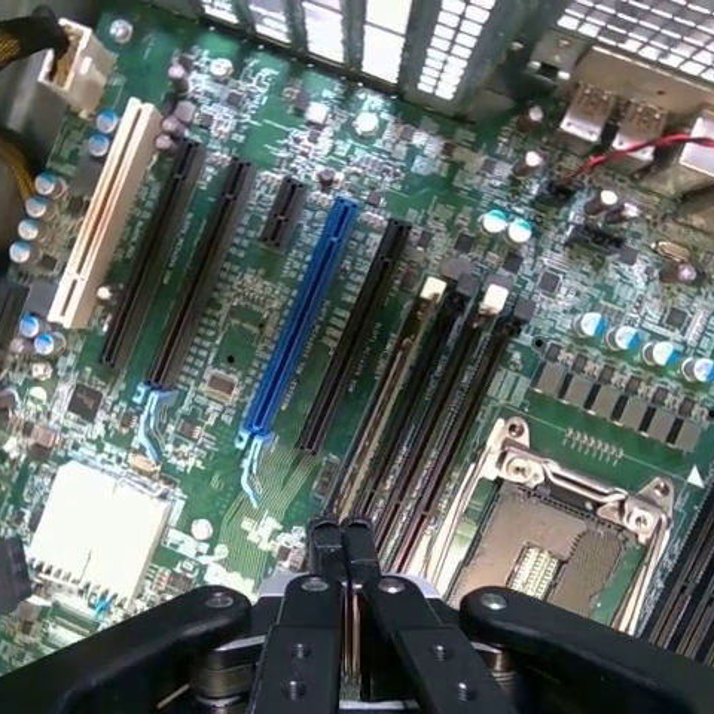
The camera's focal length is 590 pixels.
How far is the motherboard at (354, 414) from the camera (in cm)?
21.6
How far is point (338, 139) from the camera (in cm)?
21.5
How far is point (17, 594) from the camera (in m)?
0.187
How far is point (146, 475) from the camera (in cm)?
22.8
